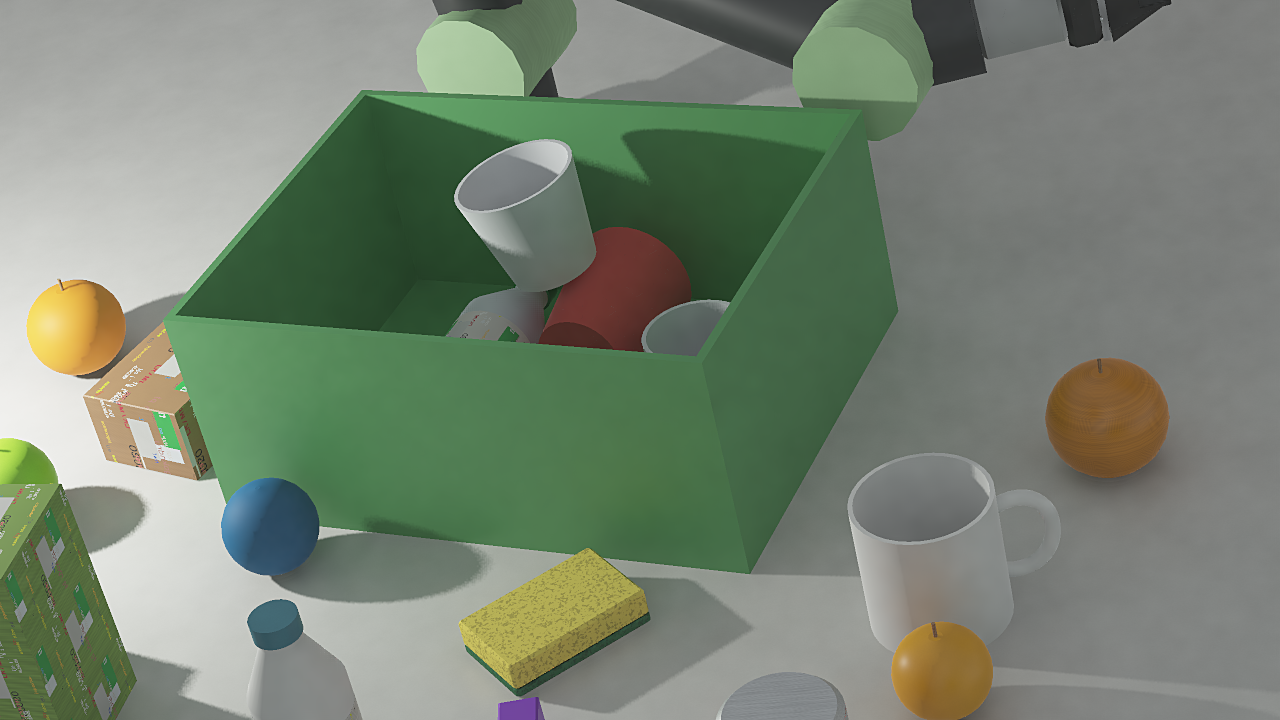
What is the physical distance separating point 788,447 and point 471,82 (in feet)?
1.630

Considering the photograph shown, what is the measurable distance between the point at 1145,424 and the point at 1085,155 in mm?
421

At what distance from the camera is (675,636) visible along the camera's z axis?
194.0 cm

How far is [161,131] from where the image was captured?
2645 mm

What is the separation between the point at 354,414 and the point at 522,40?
43.2 centimetres

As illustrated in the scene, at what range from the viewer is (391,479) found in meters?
2.058

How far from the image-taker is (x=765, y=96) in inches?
97.87

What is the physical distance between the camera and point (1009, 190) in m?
2.295

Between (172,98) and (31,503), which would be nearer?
(31,503)

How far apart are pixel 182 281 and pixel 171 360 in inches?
8.66

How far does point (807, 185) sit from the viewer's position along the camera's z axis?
6.663 feet

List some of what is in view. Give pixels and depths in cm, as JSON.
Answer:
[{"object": "sponge", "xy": [554, 621], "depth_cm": 193.6}, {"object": "cup", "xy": [618, 293], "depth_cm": 213.9}]

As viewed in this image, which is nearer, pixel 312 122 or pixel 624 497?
pixel 624 497

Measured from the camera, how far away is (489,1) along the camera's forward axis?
7.690ft

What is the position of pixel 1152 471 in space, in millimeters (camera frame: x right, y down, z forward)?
(335, 73, 1982)

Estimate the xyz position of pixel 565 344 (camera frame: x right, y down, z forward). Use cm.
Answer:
(-5.2, -1.1, 213.3)

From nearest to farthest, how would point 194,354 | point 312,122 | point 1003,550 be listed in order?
point 1003,550 < point 194,354 < point 312,122

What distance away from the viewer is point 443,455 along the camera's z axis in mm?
2024
